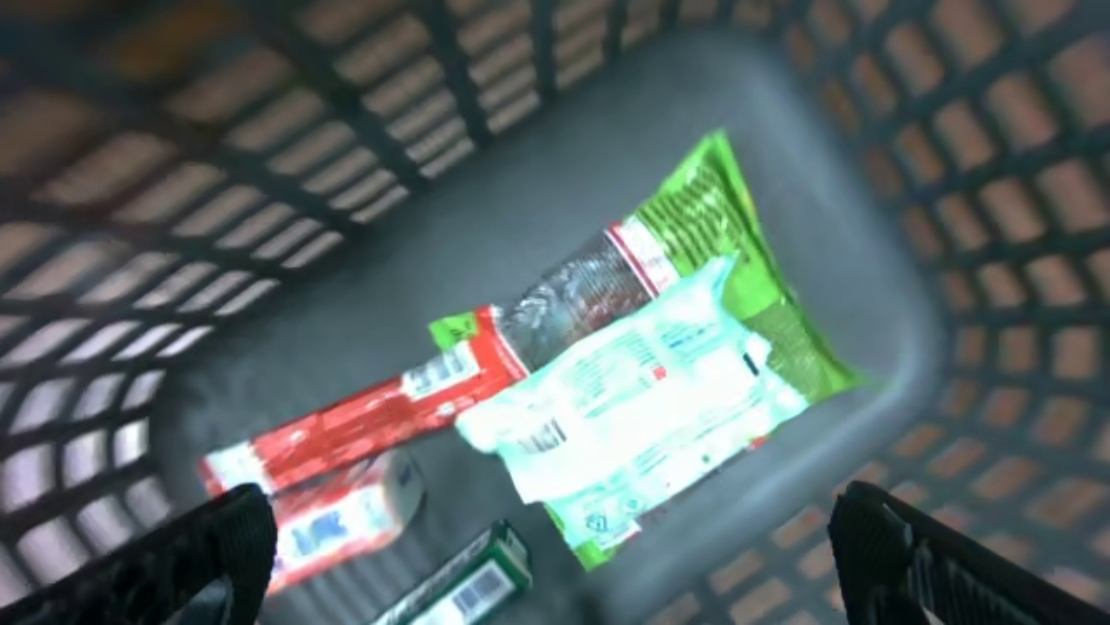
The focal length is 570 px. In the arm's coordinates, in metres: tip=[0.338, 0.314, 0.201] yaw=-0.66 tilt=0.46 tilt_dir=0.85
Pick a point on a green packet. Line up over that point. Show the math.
Green packet: at (703, 193)
Where the gripper would land: (543, 391)
Offset right in the picture ≈ 0.071 m
Offset up in the picture ≈ 0.088 m
Picture right, in the arm's axes = (cos(yaw), sin(yaw)) = (cos(-0.66), sin(-0.66)) = (0.790, -0.613)
Picture up, in the arm's axes = (-sin(yaw), cos(yaw)) = (0.613, 0.790)
Move = offset right · picture right + offset up · picture up = 0.071 · (0.790, -0.613) + 0.088 · (0.613, 0.790) = (0.110, 0.026) m
Goal = tip + move = (0.338, 0.314) + (0.110, 0.026) = (0.448, 0.340) m
Distance to move = √(0.110² + 0.026²) = 0.113 m
Lined up before moving (within 0.02 m)? 0.113 ≥ 0.02, so no
